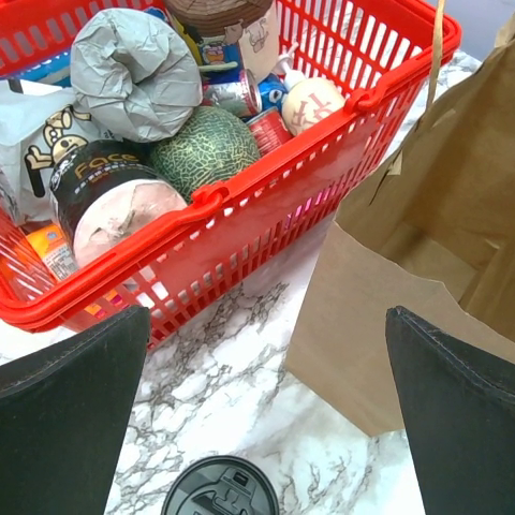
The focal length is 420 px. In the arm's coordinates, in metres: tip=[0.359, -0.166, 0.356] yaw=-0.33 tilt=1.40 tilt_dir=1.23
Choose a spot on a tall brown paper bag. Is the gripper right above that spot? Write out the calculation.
Tall brown paper bag: at (487, 230)
Going straight down, the gripper lands at: (268, 441)
Error right in the image ≈ 0.247 m
Error up in the image ≈ 0.213 m
Image right, in the arm's axes = (cos(yaw), sin(yaw)) = (cos(-0.33), sin(-0.33)) = (0.946, -0.324)
Image up, in the arm's axes = (-sin(yaw), cos(yaw)) = (0.324, 0.946)
Move = error right × image right + error up × image up = 0.247 × (0.946, -0.324) + 0.213 × (0.324, 0.946) = (0.303, 0.121) m
Goal = tip + move = (0.359, -0.166) + (0.303, 0.121) = (0.662, -0.045) m
Length of the move = √(0.303² + 0.121²) = 0.326 m
Lined up (within 0.02 m)? 0.326 ≥ 0.02, so no
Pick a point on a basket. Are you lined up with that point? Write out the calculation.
Basket: at (370, 45)
Going straight down, the gripper lands at: (268, 441)
Error right in the image ≈ 0.107 m
Error up in the image ≈ 0.378 m
Image right, in the arm's axes = (cos(yaw), sin(yaw)) = (cos(-0.33), sin(-0.33)) = (0.946, -0.324)
Image up, in the arm's axes = (-sin(yaw), cos(yaw)) = (0.324, 0.946)
Move = error right × image right + error up × image up = 0.107 × (0.946, -0.324) + 0.378 × (0.324, 0.946) = (0.224, 0.323) m
Goal = tip + move = (0.359, -0.166) + (0.224, 0.323) = (0.583, 0.157) m
Length of the move = √(0.224² + 0.323²) = 0.393 m
Lined up (within 0.02 m)? 0.393 ≥ 0.02, so no
